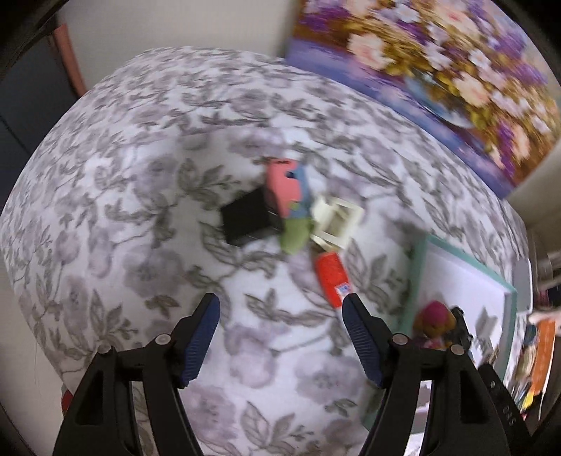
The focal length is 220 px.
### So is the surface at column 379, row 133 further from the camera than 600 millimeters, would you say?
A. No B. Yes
A

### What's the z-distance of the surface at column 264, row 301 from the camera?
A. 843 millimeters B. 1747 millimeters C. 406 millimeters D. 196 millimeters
D

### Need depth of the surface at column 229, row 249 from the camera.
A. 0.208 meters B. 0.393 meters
A

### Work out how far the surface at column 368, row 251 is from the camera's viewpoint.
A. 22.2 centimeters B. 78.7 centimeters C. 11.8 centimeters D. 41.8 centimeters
A

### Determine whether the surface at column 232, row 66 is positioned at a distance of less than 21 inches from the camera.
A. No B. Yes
B

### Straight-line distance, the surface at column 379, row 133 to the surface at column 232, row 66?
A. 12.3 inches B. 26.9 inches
A

